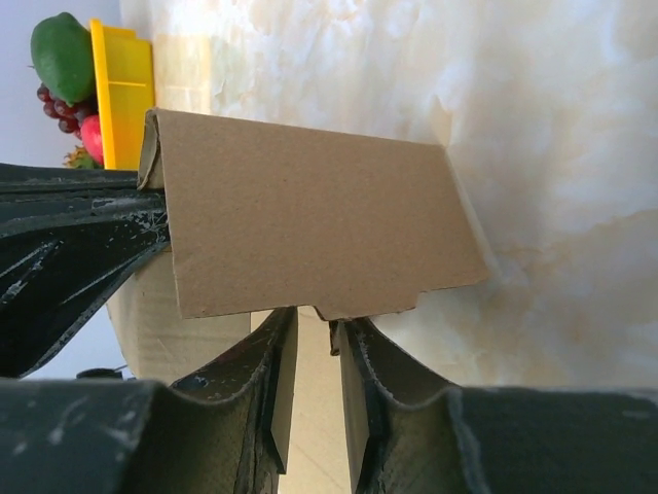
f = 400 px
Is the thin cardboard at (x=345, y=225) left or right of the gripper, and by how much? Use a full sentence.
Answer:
For the fingers to line up with the thin cardboard at (x=345, y=225), the hand should shift 0.008 m right.
